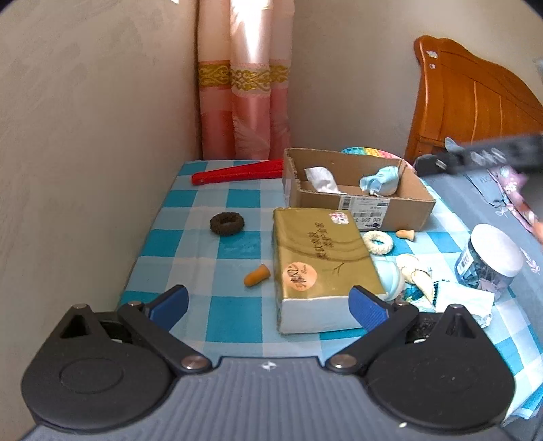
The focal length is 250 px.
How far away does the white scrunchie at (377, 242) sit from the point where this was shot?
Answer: approximately 0.340 m
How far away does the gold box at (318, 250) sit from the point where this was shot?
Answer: approximately 0.239 m
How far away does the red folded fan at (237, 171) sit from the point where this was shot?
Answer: approximately 0.468 m
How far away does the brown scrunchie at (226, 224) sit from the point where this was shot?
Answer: approximately 0.356 m
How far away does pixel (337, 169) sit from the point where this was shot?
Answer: approximately 0.433 m
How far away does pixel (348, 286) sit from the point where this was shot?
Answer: approximately 0.206 m
